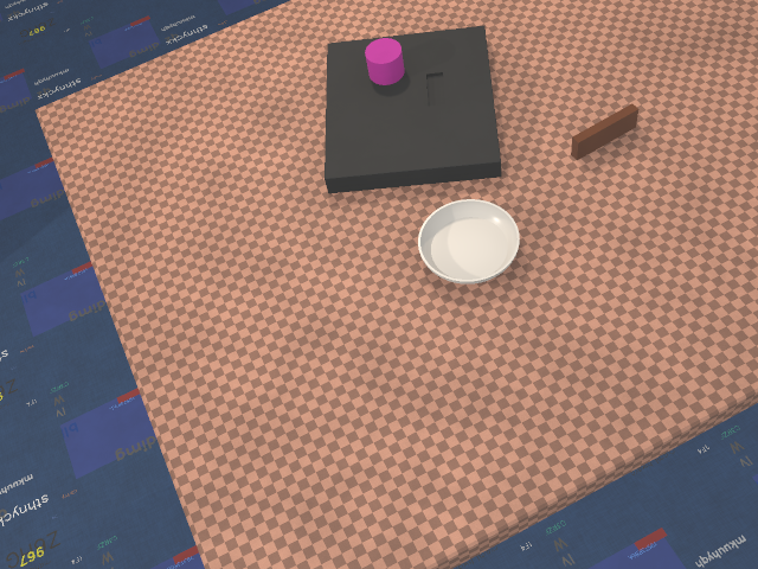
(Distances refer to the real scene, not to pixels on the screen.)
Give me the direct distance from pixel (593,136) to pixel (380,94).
203 mm.
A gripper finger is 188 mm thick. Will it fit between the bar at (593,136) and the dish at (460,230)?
No.
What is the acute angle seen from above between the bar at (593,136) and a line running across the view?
30 degrees.
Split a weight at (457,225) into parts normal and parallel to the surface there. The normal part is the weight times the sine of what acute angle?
89 degrees.
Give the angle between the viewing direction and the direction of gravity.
34 degrees.
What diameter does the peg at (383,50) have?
34 mm.
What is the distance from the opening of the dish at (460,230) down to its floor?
13 mm.
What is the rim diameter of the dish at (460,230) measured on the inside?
81 mm.
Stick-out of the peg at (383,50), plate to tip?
27 mm.
